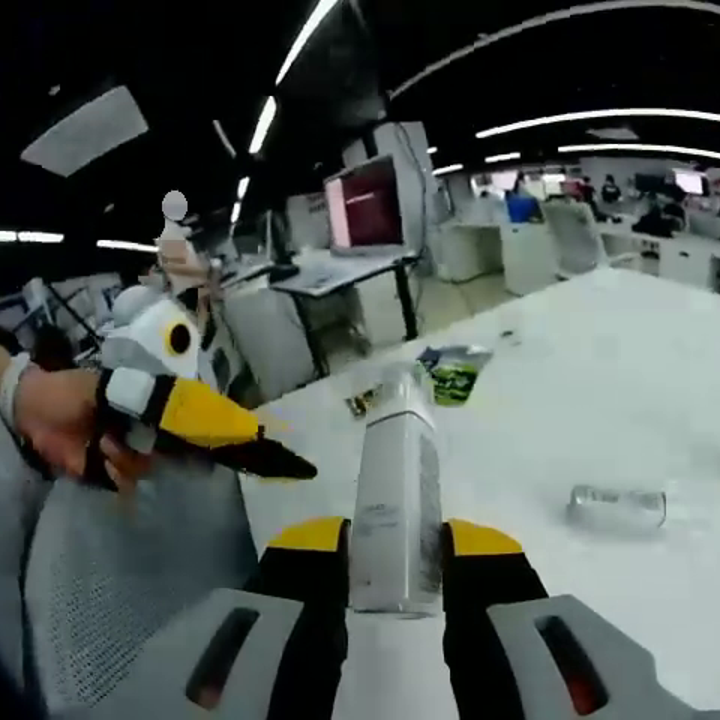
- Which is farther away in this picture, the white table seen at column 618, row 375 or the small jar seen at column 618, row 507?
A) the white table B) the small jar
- A) the white table
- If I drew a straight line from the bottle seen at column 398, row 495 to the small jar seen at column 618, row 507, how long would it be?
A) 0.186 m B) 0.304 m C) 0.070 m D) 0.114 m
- A) 0.186 m
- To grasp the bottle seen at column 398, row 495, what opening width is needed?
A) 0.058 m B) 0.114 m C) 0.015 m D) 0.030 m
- D) 0.030 m
